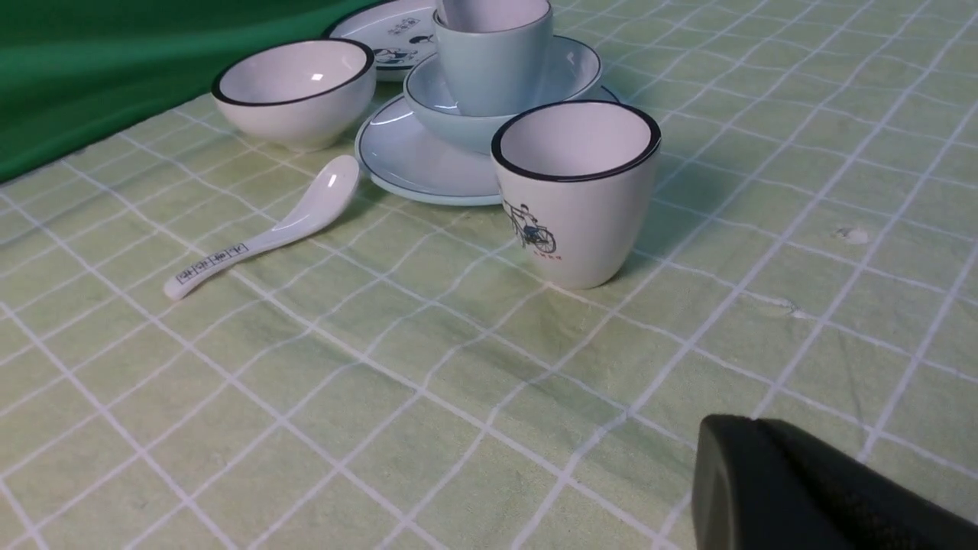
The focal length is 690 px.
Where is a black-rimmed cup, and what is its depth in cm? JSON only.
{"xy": [575, 150], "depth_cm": 35.0}
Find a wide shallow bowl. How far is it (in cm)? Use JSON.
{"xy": [307, 73], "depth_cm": 52.3}
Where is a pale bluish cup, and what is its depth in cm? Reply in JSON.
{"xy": [493, 62], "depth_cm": 40.8}
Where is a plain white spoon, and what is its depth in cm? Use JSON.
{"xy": [327, 197], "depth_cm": 41.8}
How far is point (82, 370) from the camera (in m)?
0.35
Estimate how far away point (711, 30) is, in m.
0.58
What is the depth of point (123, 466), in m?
0.30
